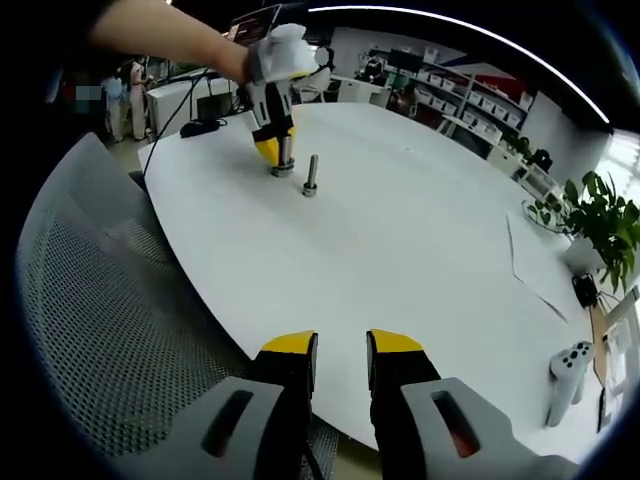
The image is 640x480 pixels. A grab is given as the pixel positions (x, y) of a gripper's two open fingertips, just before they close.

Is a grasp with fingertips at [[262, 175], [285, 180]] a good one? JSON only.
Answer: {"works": false, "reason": "misses"}

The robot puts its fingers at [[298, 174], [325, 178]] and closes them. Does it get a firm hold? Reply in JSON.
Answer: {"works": true}

